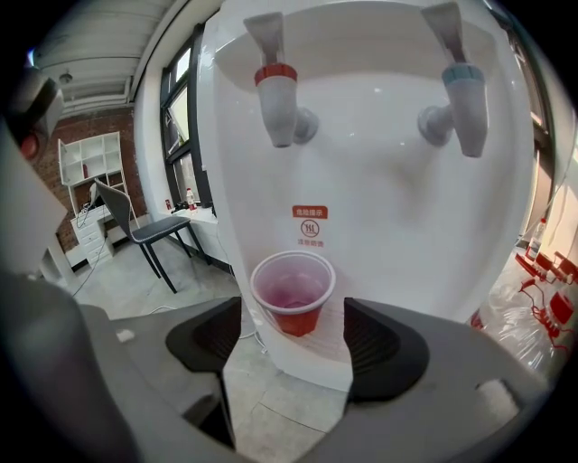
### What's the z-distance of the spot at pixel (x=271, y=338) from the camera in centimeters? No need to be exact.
From where the picture was taken, the spot at pixel (x=271, y=338) is about 23 cm away.

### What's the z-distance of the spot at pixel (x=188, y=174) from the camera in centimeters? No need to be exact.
From where the picture was taken, the spot at pixel (x=188, y=174) is about 138 cm away.

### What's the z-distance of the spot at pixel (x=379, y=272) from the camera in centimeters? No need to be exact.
From where the picture was taken, the spot at pixel (x=379, y=272) is about 11 cm away.

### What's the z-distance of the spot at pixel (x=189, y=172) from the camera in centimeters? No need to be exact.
From where the picture was taken, the spot at pixel (x=189, y=172) is about 135 cm away.

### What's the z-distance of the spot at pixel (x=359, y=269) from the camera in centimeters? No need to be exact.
From where the picture was taken, the spot at pixel (x=359, y=269) is about 12 cm away.

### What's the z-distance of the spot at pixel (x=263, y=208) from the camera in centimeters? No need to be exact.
From where the picture was taken, the spot at pixel (x=263, y=208) is about 14 cm away.

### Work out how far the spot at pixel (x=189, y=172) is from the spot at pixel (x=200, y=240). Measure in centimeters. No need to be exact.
Between the spot at pixel (x=189, y=172) and the spot at pixel (x=200, y=240), the distance is 101 cm.

